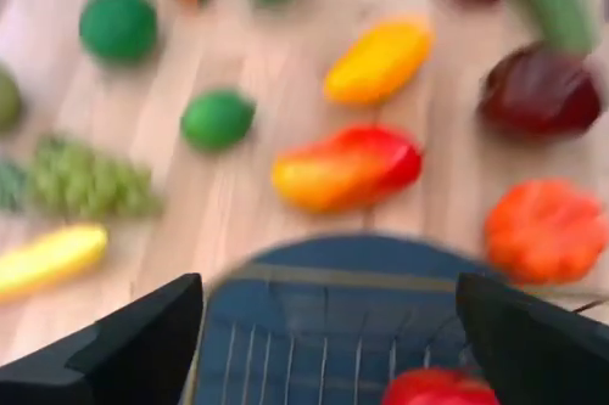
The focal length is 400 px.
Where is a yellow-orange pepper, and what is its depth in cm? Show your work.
Location: (380, 62)
Endpoints: (358, 41), (403, 84)
Size in the image = sqrt((403 - 358)^2 + (84 - 41)^2) = 62 px
Actual size ≈ 5.4 cm
Depth = focal length * actual size / size in the image = 400 * 5.4 / 62 = 34.8 cm
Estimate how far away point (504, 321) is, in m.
0.084
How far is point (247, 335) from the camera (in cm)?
31.2
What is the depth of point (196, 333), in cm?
9.9
